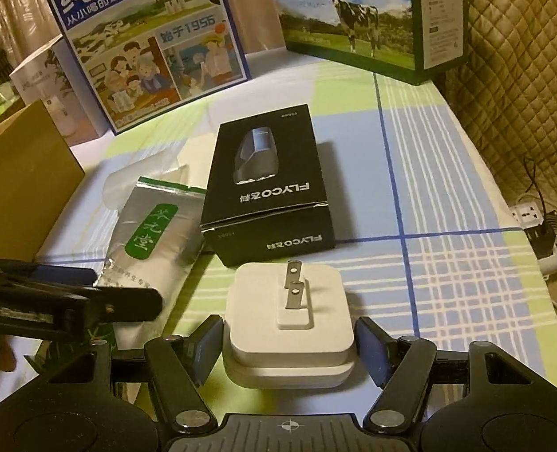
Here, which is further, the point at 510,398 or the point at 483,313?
the point at 483,313

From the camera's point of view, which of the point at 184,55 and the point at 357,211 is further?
the point at 184,55

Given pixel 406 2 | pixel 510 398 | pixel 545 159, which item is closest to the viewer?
pixel 510 398

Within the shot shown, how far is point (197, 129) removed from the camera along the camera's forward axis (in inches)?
15.25

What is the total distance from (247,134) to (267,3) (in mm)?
398

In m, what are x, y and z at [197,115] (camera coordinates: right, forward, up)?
(-0.108, 0.417, 0.147)

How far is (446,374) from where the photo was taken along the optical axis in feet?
0.261

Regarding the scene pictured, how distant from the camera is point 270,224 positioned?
0.199m

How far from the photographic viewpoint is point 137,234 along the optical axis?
214 mm

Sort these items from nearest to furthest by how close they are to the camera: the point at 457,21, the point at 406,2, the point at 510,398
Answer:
the point at 510,398, the point at 406,2, the point at 457,21

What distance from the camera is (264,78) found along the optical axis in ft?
1.483

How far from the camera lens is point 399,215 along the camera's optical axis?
22.4cm

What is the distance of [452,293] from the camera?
174mm

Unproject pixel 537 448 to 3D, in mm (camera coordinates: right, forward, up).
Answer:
(47, 35, -40)

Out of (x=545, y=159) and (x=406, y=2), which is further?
(x=545, y=159)

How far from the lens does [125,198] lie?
0.301 m

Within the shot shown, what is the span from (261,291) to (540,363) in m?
0.157

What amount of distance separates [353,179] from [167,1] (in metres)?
0.341

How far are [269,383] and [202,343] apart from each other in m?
0.036

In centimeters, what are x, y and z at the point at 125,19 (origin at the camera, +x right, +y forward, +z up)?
(-20.3, 34.4, 27.5)

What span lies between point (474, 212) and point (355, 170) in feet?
0.339

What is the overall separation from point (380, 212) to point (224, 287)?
0.121m

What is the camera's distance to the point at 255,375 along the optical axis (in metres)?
0.118
